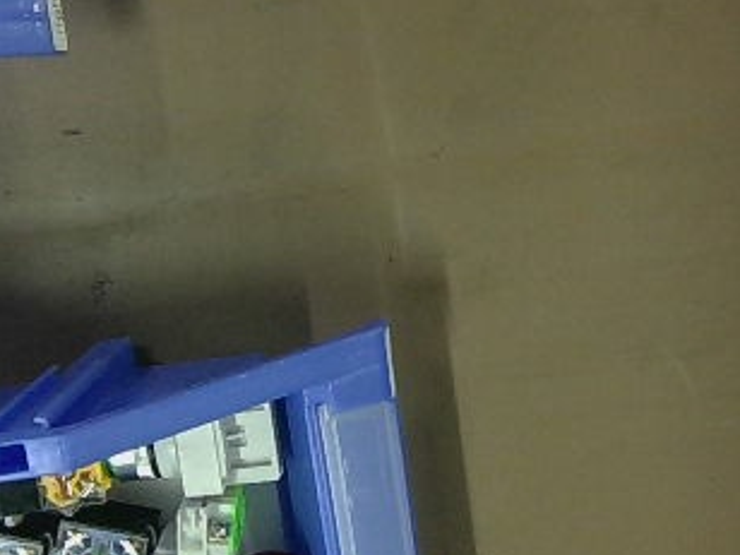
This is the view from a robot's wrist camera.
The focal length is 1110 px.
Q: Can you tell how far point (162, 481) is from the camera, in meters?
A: 0.416
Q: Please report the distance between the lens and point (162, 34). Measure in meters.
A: 0.431
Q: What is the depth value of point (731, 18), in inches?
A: 16.9
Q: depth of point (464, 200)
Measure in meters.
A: 0.442
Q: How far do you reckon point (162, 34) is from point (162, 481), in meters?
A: 0.170
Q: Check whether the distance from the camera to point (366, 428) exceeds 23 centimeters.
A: yep
